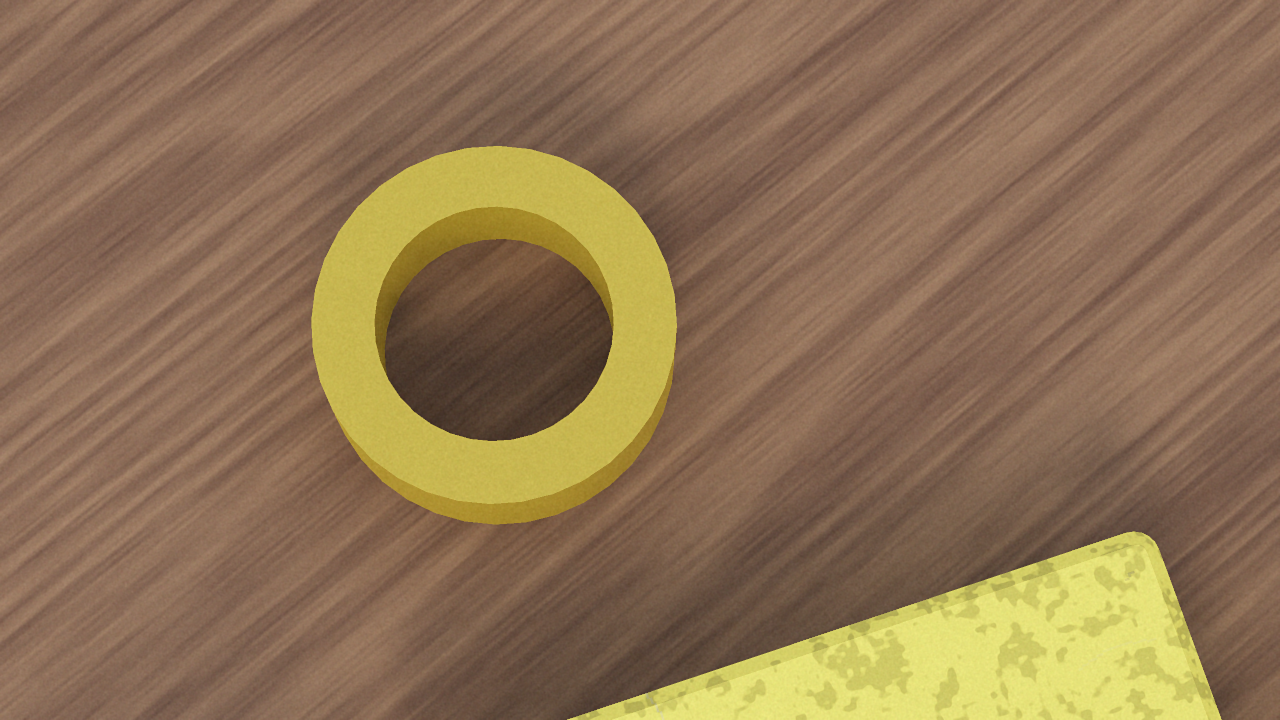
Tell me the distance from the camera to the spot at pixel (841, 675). It's 17 inches away.
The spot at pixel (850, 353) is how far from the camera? Its depth is about 18 inches.
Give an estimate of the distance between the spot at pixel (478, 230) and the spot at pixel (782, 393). About 2 inches.
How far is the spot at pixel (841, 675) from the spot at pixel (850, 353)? ~2 inches
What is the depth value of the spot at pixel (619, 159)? About 18 inches from the camera.
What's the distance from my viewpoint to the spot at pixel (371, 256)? Approximately 17 inches.
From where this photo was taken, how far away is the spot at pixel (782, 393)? I'd estimate 18 inches.
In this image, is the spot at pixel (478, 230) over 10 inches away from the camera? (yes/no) Yes.
